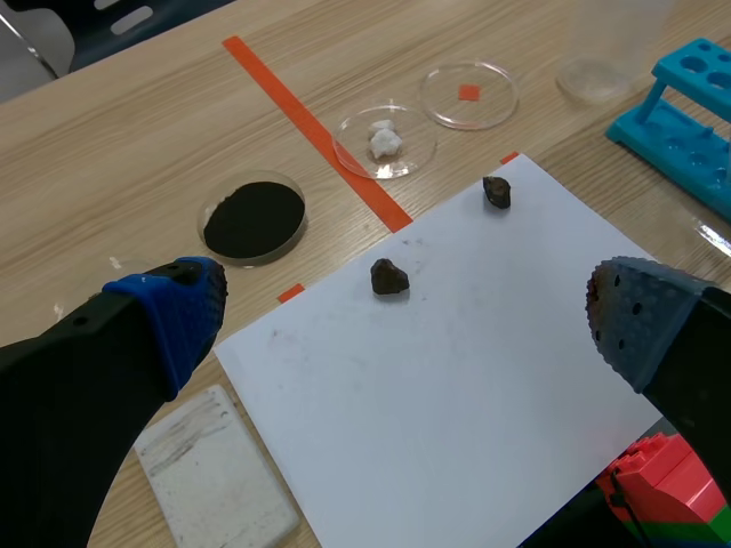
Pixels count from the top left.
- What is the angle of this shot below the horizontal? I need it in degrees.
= 60
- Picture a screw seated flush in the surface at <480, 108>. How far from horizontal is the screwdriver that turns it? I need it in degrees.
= 90
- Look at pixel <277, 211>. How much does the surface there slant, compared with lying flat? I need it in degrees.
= 2
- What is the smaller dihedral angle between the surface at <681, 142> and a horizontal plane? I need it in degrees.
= 1
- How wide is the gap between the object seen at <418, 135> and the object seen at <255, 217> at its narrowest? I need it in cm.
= 5
